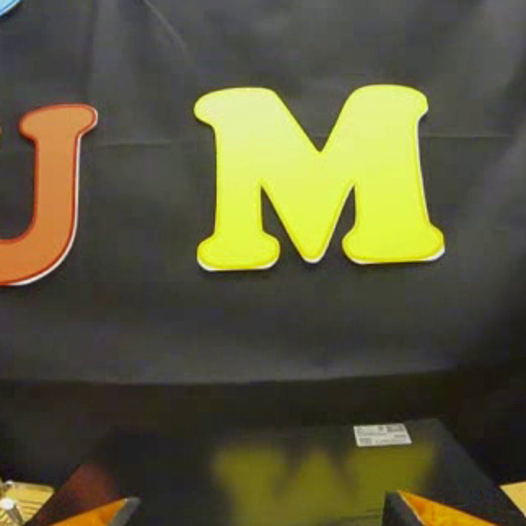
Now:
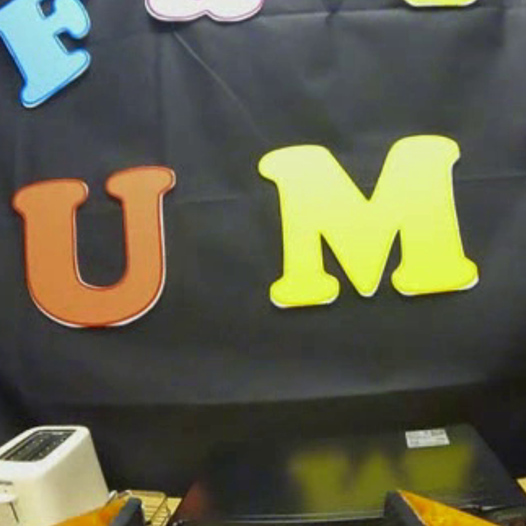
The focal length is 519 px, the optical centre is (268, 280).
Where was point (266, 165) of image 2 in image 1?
[203, 107]
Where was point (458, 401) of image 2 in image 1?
[414, 393]
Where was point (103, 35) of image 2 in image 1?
out of view
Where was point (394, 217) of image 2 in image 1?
[349, 172]
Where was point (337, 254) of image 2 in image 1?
[280, 211]
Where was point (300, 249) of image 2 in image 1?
[236, 203]
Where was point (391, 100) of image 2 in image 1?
[353, 46]
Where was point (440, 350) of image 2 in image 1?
[397, 332]
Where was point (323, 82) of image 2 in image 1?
[277, 23]
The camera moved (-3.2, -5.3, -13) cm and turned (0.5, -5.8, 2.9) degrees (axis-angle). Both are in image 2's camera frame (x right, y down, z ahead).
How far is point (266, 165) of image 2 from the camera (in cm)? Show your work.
In image 1: (203, 107)
Lens distortion: too large to triangulate
Depth by eye: about 81.9 cm
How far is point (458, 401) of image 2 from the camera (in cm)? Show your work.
In image 1: (414, 393)
Lens distortion: too large to triangulate
Depth by eye: about 77.4 cm
